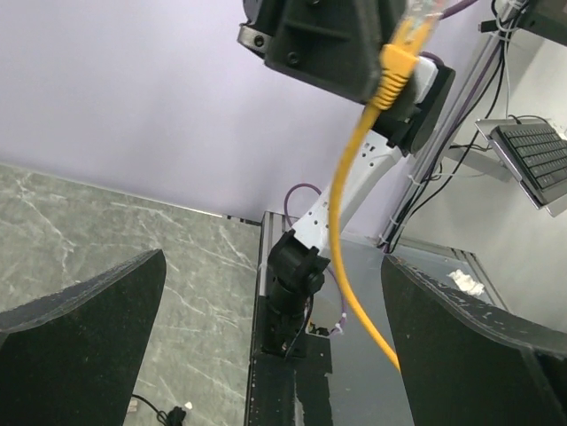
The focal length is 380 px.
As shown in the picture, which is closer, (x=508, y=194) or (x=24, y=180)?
(x=24, y=180)

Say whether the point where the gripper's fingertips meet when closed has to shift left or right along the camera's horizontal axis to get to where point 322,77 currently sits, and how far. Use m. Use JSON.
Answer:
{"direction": "right", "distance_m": 0.023}

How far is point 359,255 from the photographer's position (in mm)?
863

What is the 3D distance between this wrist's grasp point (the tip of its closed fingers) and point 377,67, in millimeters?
84

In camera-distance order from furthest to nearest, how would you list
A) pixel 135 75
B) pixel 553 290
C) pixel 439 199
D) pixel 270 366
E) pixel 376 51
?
1. pixel 553 290
2. pixel 439 199
3. pixel 135 75
4. pixel 270 366
5. pixel 376 51

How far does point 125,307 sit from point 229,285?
22.57 inches

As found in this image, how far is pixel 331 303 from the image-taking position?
0.702 metres

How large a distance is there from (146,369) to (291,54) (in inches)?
18.23

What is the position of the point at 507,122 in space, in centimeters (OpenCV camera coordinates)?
(40.6, -16.3, 68.6)

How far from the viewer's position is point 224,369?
1.766 ft

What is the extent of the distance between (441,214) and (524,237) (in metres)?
0.325

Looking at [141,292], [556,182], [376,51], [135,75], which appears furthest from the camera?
[135,75]

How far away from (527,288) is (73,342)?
1546 millimetres

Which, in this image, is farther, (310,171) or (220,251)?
(310,171)

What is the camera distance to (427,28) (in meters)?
0.137

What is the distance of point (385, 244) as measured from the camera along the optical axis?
0.910m

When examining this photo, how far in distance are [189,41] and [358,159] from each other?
0.395 meters

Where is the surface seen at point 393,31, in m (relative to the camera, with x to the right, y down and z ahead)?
(0.045, -0.074, 0.156)

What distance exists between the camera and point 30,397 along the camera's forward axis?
7.3cm

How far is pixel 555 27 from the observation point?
23.69 inches

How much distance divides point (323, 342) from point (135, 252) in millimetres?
360

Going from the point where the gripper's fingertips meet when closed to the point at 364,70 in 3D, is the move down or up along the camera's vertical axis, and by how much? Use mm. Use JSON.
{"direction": "up", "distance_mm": 74}

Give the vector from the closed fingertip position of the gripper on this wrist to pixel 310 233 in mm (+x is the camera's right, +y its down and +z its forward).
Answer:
(45, 12, 414)

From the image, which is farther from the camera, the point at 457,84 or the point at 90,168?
the point at 90,168

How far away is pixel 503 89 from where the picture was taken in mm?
738

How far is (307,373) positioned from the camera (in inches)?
22.28

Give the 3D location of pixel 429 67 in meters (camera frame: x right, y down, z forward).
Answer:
(0.180, -0.179, 0.469)
